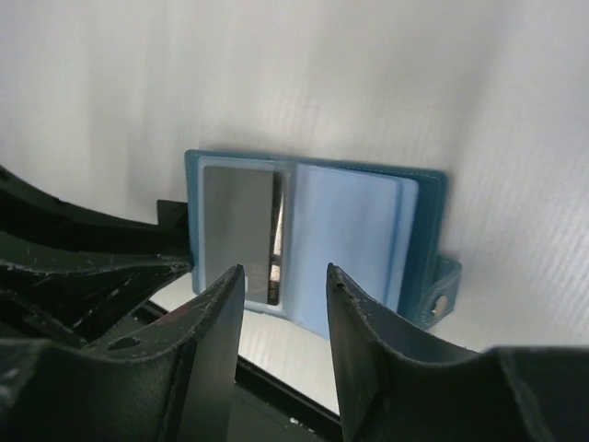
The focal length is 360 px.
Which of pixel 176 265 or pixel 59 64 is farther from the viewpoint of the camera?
pixel 59 64

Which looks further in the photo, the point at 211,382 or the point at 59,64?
the point at 59,64

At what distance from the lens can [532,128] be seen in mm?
154

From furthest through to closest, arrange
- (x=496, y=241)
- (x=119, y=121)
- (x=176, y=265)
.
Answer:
(x=119, y=121) > (x=176, y=265) > (x=496, y=241)

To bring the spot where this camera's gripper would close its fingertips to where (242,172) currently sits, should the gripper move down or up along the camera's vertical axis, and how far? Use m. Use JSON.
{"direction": "up", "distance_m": 0.051}

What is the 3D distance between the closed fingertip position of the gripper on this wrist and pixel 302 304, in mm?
77

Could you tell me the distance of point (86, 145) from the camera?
31.1 centimetres

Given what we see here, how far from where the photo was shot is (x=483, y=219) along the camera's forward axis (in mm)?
169

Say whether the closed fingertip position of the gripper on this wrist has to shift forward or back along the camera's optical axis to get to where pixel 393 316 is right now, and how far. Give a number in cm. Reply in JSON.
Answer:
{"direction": "back", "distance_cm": 5.5}

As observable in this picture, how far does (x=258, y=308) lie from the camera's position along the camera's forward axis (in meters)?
0.24

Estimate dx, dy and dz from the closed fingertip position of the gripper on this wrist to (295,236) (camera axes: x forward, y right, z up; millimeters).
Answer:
(63, 5, 13)

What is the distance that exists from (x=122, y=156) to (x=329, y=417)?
0.818 ft

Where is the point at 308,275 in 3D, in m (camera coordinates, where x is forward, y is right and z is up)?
(0.211, 0.008, -0.030)

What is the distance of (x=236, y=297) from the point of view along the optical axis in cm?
12.3

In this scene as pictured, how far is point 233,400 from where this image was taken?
27.2cm

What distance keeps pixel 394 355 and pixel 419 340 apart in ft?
0.06

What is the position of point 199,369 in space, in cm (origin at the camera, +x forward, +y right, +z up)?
(7.1, -1.9, -2.9)

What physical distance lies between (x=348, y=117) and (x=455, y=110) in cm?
5.3

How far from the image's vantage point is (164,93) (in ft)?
0.84

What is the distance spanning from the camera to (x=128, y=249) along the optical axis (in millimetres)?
238

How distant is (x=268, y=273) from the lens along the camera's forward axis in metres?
0.23

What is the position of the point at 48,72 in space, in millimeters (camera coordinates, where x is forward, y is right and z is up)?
(321, -222, 137)

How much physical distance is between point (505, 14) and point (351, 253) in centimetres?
12.7

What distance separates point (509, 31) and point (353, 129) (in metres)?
0.08

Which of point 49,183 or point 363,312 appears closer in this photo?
point 363,312

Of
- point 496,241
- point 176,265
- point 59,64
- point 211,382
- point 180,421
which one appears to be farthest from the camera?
point 59,64

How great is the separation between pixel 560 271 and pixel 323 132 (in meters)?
0.13
